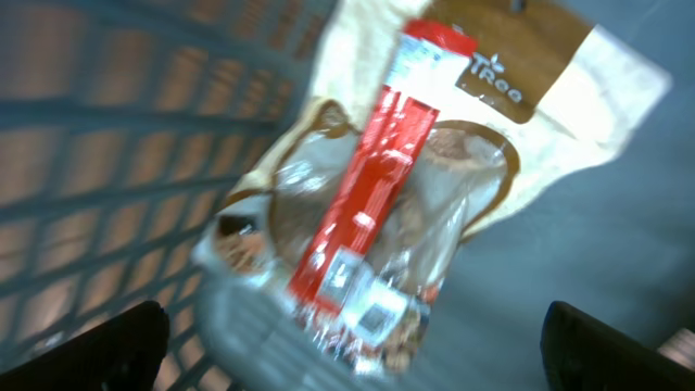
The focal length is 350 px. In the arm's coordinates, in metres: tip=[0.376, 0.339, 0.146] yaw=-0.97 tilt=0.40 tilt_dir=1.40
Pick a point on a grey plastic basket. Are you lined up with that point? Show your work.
Grey plastic basket: pixel (153, 86)
Where the gripper would land: (399, 230)
Gap right in the picture ≈ -0.081 m
Gap up in the picture ≈ 0.066 m
Picture right, in the arm's axes = (cos(yaw), sin(yaw)) = (cos(-0.97), sin(-0.97)) = (0.565, -0.825)
Picture up, in the arm's axes = (-sin(yaw), cos(yaw)) = (0.825, 0.565)
Move = gap right × picture right + gap up × picture up = -0.081 × (0.565, -0.825) + 0.066 × (0.825, 0.565) = (0.009, 0.104) m
Goal = tip + move = (0.376, 0.339) + (0.009, 0.104) = (0.385, 0.443) m
Length of the move = √(0.009² + 0.104²) = 0.104 m
Lined up (within 0.02 m)? 0.104 ≥ 0.02, so no
